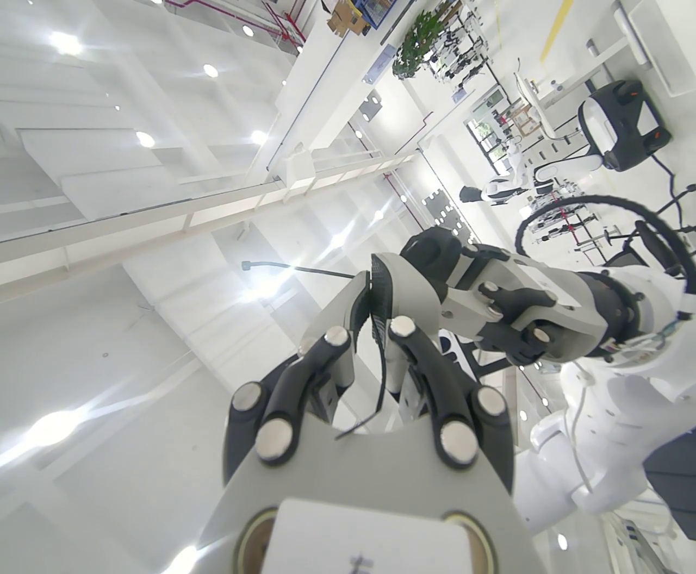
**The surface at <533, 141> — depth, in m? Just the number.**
2.43

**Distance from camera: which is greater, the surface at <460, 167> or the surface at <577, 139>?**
surface at <460, 167>

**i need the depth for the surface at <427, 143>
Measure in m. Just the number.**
8.71

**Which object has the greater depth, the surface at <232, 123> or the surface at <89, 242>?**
surface at <232, 123>

